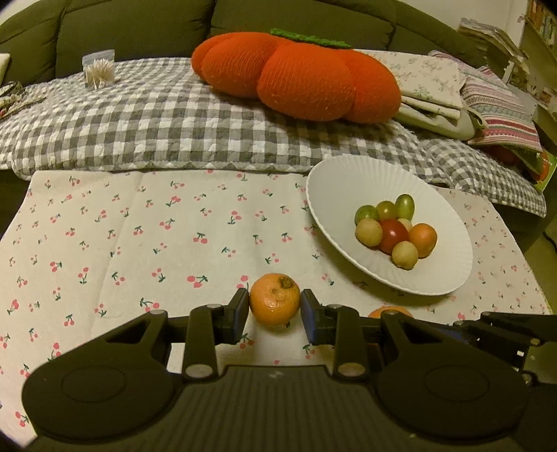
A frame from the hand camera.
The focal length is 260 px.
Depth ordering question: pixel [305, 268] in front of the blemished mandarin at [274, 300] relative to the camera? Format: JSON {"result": false}
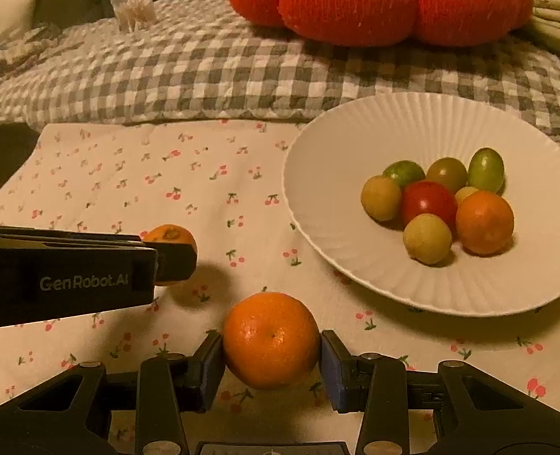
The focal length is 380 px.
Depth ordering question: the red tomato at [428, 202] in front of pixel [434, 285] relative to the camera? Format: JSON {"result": false}
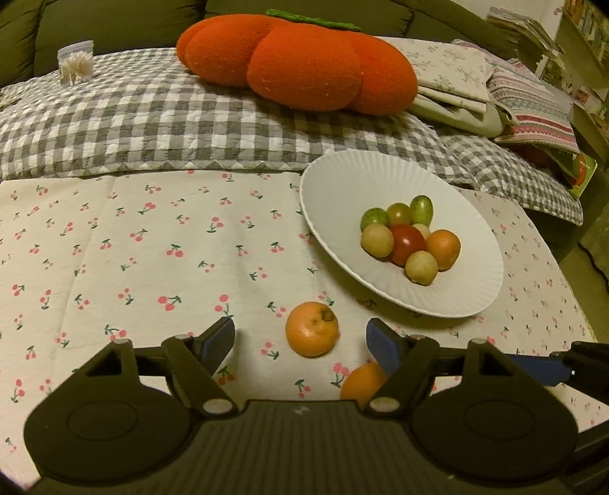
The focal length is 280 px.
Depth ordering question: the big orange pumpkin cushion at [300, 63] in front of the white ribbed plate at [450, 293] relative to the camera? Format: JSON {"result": false}
